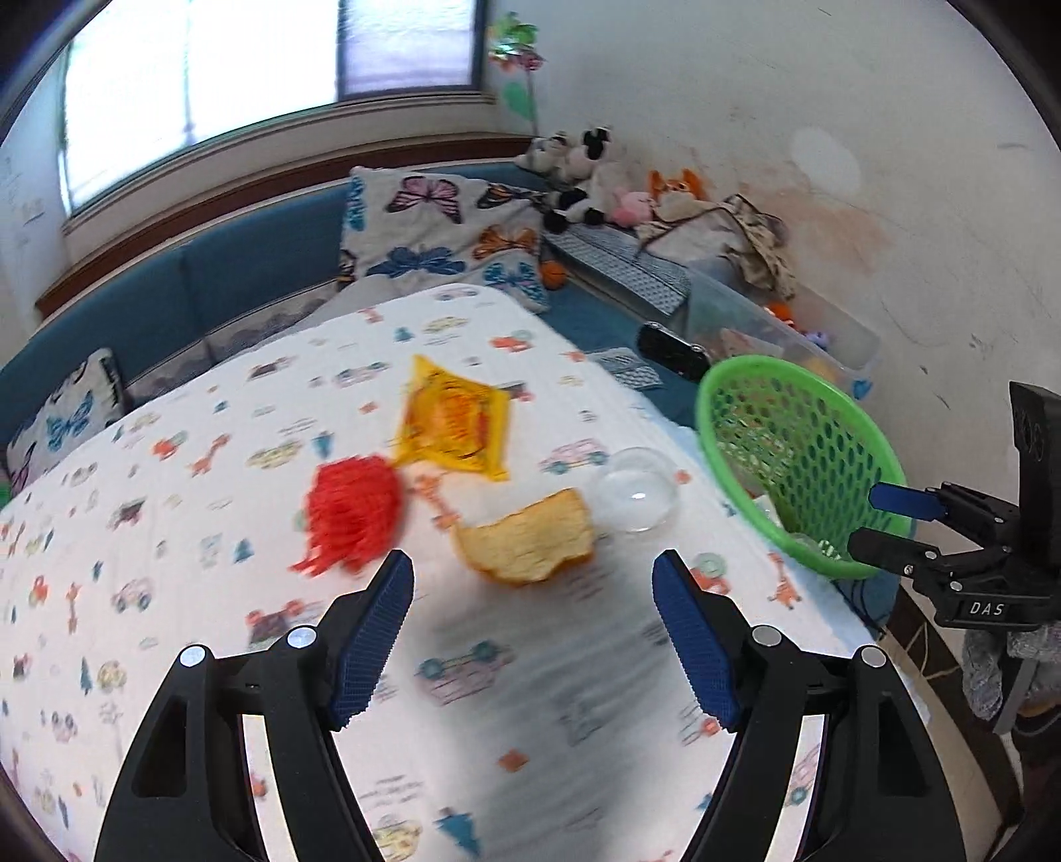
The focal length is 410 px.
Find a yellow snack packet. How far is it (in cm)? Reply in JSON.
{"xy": [458, 418], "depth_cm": 28.2}
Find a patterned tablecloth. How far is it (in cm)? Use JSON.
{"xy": [199, 531], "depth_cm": 23.3}
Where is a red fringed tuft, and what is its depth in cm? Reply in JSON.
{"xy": [355, 508], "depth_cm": 21.1}
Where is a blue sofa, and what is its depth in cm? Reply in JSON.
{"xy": [199, 286], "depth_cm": 77.1}
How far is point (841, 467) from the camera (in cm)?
39.9
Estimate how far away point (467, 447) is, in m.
0.273
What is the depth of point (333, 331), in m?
0.416
